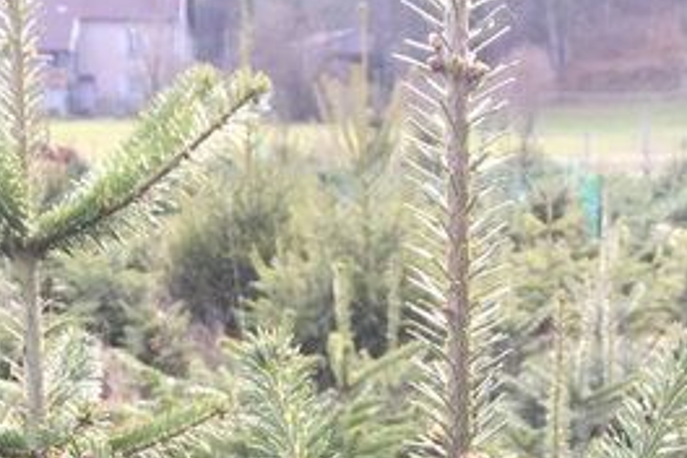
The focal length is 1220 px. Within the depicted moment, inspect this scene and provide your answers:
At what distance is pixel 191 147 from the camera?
2449 mm

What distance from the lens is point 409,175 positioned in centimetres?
151

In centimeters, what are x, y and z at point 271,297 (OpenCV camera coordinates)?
(-47, 46, 821)

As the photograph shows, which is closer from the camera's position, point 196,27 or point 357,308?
point 357,308

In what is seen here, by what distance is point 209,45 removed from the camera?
1862 inches

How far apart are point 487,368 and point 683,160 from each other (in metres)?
17.4

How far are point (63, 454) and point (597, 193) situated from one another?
15.2 m

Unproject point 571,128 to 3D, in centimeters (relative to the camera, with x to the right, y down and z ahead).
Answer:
(710, -313, 3773)

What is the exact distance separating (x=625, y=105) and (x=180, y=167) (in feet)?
128

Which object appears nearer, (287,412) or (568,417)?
(287,412)

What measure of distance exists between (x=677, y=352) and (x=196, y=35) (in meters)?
47.4

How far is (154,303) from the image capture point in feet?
30.4

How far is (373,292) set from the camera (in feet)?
27.3

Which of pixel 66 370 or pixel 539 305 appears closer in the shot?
pixel 66 370

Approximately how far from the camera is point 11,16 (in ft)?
8.64

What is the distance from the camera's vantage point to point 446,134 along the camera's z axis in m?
1.35

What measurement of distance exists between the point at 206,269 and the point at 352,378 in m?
4.53

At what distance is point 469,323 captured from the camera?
1.42 metres

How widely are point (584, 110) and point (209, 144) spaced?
1522 inches

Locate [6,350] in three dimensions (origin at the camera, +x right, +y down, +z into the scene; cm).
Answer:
(-187, 69, 701)

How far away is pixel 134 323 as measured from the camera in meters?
8.70

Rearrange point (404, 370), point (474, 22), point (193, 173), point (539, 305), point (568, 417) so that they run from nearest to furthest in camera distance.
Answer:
point (474, 22), point (193, 173), point (568, 417), point (404, 370), point (539, 305)

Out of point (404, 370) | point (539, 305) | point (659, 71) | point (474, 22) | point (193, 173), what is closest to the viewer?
point (474, 22)
